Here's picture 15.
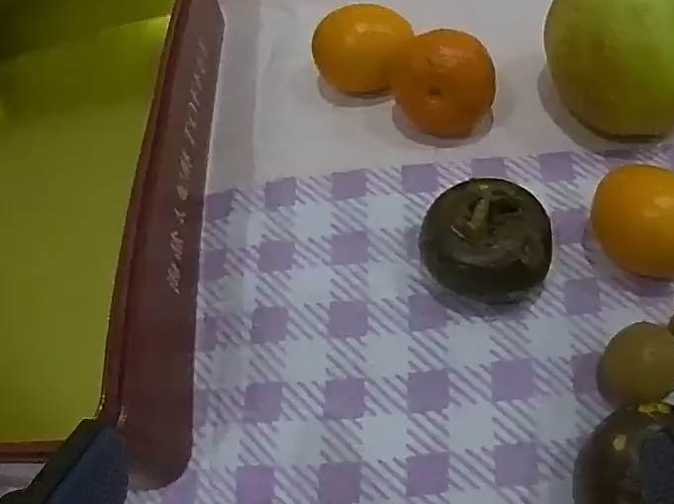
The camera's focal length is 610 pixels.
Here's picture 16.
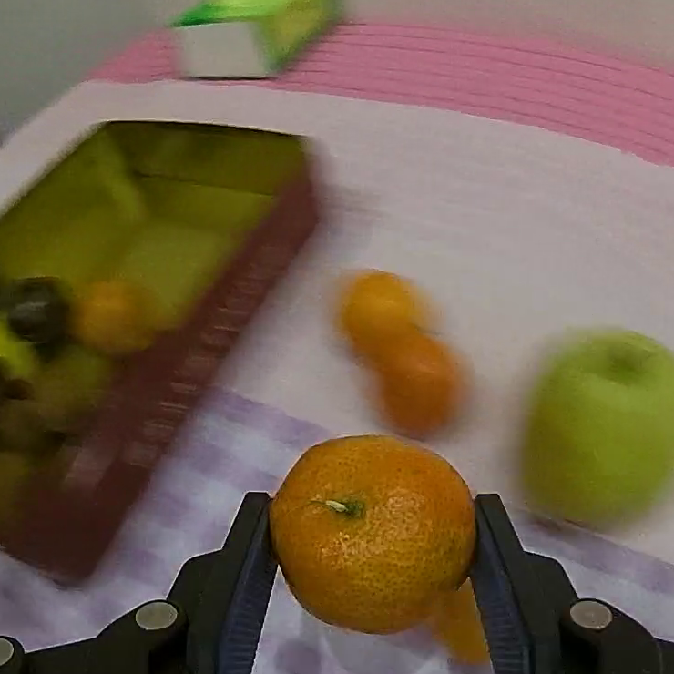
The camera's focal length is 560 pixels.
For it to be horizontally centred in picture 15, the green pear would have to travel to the left.
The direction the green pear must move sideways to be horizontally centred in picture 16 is left.
